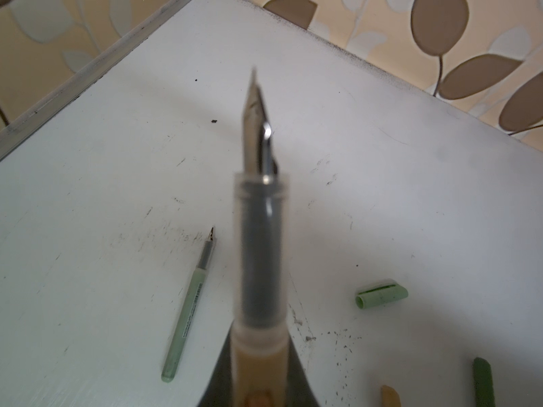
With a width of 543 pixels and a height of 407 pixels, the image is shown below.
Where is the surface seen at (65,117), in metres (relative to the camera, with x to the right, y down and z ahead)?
(-0.234, -0.091, 0.244)

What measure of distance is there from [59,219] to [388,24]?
0.54m

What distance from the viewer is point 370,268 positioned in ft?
0.85

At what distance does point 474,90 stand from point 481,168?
0.15 meters

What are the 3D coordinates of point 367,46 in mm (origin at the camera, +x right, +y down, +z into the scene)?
(177, -273, 432)

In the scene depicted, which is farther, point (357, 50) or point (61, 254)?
point (357, 50)

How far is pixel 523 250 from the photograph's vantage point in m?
0.33

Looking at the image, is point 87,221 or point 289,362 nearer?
point 289,362

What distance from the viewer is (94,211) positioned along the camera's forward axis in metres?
0.21

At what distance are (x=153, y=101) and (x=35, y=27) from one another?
0.13m

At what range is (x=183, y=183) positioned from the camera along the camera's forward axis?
246 millimetres

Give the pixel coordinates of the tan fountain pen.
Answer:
[260, 253]

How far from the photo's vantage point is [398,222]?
0.972 feet

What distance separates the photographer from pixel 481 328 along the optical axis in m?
0.27

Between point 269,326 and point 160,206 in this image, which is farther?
point 160,206

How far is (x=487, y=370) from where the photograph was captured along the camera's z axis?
237mm

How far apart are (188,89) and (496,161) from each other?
0.50 meters

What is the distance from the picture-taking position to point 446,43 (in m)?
0.39
